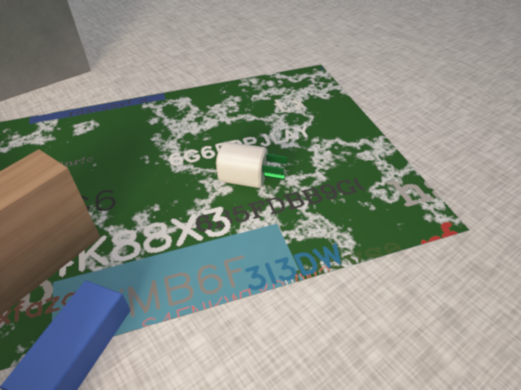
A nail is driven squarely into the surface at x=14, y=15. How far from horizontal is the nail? about 0 degrees
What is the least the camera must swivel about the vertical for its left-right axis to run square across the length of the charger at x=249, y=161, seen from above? about 76 degrees
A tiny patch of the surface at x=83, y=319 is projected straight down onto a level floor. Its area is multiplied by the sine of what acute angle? about 90 degrees
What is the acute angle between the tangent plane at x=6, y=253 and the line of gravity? about 0 degrees
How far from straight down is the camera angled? about 44 degrees
